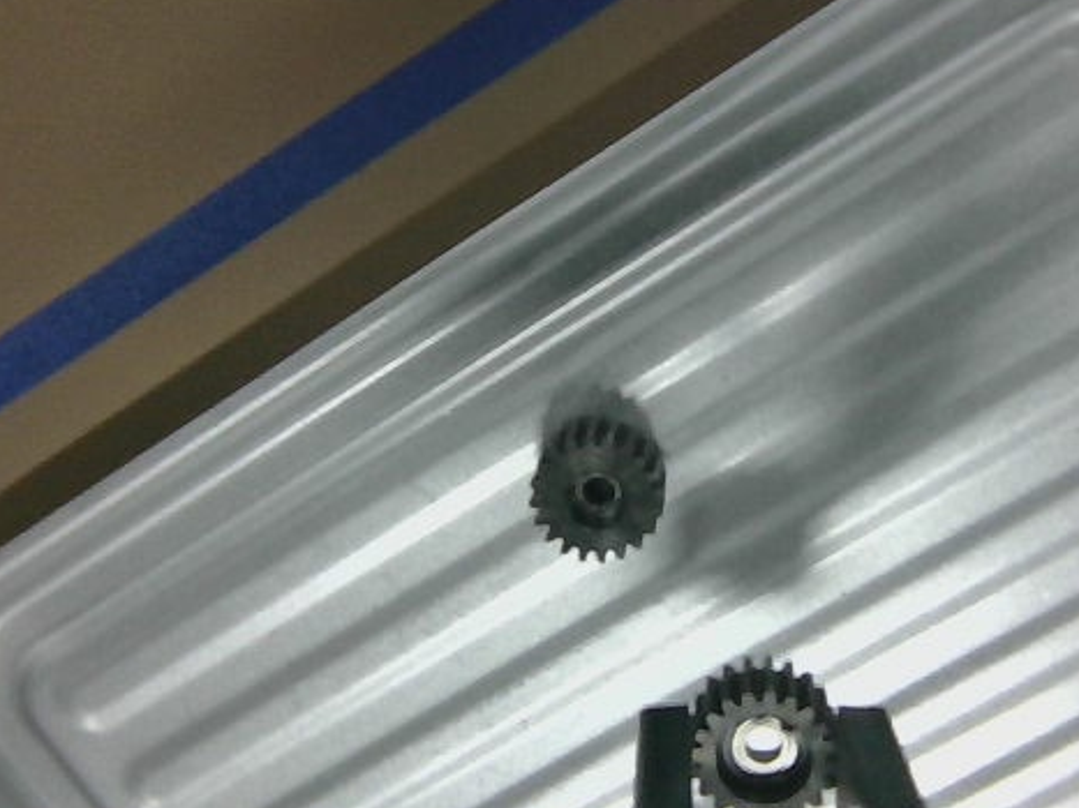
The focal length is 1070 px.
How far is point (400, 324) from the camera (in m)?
0.170
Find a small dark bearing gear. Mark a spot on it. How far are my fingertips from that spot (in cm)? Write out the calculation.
Where the fingertips would meet: at (763, 776), depth ≈ 16.0 cm
Small dark bearing gear: at (763, 719), depth ≈ 15.4 cm
Forward = object depth - fingertip depth = 15.4 - 16.0 = -0.6 cm
Right of the fingertips ≈ 0.0 cm
Down from the fingertips ≈ -1.0 cm
Straight-line distance = sqrt(forward^2 + right^2 + down^2) = sqrt((-0.6)^2 + 0.0^2 + (-1.0)^2) = 1.2 cm
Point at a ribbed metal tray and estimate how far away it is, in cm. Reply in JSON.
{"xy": [1006, 298], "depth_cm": 17.3}
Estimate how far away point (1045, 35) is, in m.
0.165
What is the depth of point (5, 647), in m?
0.187
